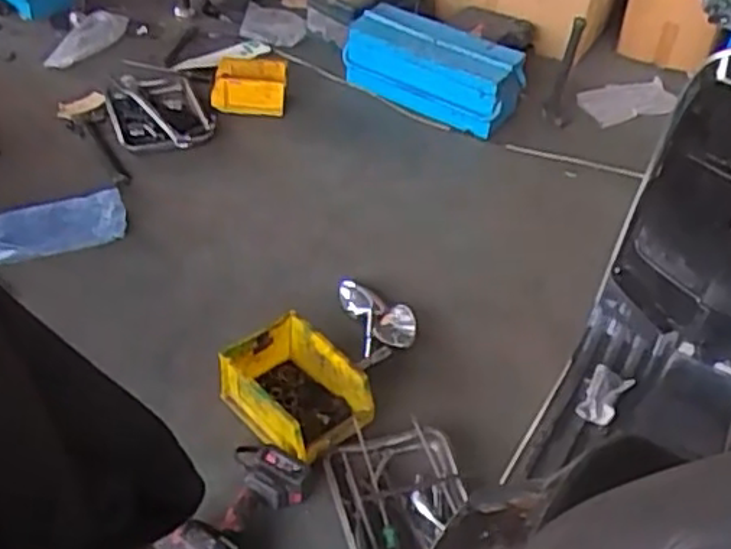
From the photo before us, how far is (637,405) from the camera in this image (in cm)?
135.6

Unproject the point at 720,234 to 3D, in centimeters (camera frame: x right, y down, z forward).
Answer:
(52.1, -5.8, 122.3)

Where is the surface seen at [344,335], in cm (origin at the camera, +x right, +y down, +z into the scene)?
(-5.0, 14.6, 196.8)

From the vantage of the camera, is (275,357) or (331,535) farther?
(275,357)

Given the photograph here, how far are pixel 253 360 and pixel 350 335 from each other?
320 mm

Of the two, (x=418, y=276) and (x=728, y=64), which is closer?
(x=728, y=64)

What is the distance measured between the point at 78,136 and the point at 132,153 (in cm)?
17.3

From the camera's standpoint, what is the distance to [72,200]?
81.13 inches

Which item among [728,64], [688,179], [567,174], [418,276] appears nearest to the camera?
[728,64]

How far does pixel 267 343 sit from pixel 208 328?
47.2 cm

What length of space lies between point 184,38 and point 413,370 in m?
1.619

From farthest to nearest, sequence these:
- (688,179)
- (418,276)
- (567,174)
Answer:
(567,174)
(418,276)
(688,179)

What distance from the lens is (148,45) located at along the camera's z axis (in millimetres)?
2771

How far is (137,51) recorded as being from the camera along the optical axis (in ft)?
9.141

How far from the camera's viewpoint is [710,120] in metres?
1.131

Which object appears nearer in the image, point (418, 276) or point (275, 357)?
point (275, 357)

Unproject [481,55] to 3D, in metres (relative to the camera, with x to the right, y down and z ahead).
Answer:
(0.346, -0.651, 2.466)

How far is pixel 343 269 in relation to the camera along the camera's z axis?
84.28 inches

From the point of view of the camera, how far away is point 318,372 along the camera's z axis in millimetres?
1736

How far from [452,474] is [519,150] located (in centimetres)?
120.3

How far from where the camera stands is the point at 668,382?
1335 mm

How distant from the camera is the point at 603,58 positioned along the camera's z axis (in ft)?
9.148

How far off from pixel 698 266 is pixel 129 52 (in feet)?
6.765
